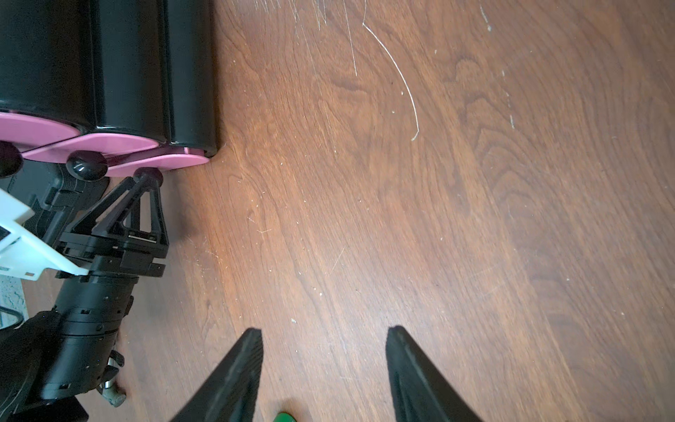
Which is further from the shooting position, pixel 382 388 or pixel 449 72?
pixel 382 388

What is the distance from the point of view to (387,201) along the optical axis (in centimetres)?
21.3

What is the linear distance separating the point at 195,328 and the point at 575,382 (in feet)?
1.27

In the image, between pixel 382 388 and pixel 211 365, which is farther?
pixel 211 365

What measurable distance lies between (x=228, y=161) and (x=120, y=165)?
0.386 ft

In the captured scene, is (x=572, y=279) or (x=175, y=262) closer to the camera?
(x=572, y=279)

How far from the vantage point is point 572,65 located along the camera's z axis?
160mm

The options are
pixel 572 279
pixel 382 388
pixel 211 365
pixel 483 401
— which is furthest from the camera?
pixel 211 365

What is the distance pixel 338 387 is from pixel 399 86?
27.6cm

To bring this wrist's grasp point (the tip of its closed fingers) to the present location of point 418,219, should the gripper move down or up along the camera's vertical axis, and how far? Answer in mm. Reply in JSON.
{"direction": "up", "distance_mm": 41}

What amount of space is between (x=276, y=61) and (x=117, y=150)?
0.18 metres

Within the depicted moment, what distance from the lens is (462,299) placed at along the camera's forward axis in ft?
0.63

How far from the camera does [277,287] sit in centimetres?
26.5

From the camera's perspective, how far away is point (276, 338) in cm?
26.8

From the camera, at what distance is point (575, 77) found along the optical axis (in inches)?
6.30

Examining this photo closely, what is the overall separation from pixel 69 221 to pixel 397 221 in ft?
1.65

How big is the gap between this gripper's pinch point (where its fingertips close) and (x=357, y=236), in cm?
13.5

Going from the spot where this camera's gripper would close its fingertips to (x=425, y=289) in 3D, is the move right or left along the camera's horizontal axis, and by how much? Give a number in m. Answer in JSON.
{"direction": "right", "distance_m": 0.083}

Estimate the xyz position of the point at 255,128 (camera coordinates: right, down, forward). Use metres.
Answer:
(-0.082, -0.083, 0.266)

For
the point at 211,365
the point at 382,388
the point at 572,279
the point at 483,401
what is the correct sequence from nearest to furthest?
the point at 572,279 < the point at 483,401 < the point at 382,388 < the point at 211,365

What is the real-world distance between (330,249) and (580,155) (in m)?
0.20

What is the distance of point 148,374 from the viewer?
36.2 centimetres

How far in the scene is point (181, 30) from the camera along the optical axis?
24.0 cm

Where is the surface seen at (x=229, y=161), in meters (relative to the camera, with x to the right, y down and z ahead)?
(-0.118, -0.051, 0.283)

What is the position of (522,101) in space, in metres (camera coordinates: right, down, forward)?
(0.142, -0.072, 0.171)

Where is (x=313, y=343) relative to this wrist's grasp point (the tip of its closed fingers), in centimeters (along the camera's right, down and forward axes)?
(-1.6, 8.3, 15.4)

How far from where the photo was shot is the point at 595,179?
0.521ft
